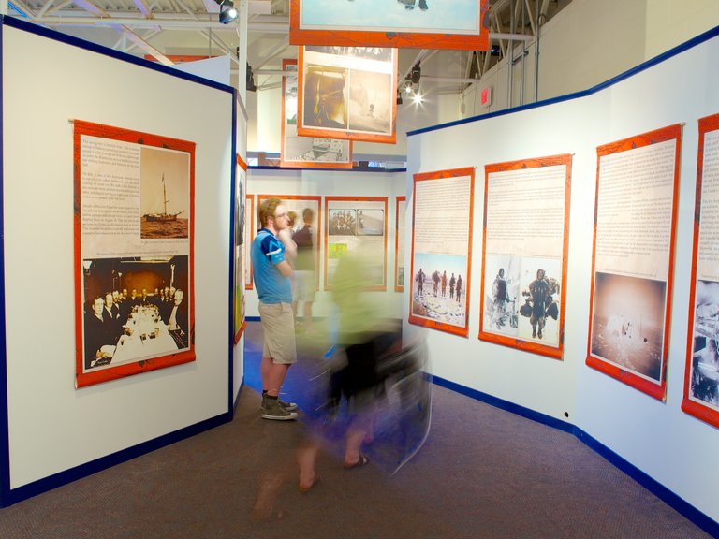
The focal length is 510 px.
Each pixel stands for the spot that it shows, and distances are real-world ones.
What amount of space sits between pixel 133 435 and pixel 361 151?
11.4 meters

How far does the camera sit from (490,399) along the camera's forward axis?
523 centimetres

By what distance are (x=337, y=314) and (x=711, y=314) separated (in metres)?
2.16

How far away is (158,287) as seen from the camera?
3741 millimetres

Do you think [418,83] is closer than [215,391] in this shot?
No

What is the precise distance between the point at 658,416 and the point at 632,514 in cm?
66

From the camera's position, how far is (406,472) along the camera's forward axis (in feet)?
11.7

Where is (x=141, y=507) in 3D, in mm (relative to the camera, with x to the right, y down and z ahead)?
(-1302, 1424, 2991)

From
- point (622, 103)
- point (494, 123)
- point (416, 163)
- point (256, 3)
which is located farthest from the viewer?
point (256, 3)

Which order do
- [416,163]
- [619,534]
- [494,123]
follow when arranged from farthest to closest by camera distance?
[416,163] > [494,123] > [619,534]

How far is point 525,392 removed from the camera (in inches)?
192

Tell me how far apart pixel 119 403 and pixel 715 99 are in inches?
168

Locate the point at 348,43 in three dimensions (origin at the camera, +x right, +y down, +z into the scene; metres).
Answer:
(-0.09, -1.78, 4.00)

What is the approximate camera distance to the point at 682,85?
3278mm

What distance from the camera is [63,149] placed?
317 centimetres

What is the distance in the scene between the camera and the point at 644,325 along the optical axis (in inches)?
140

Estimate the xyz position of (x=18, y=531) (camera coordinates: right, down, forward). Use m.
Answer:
(-1.85, 1.41, 2.68)

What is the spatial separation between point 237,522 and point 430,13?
3.79 meters

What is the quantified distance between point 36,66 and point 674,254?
415cm

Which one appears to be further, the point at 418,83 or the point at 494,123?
the point at 418,83

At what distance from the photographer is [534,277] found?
4.79 m

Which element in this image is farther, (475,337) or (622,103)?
(475,337)

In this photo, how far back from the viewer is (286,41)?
38.8ft
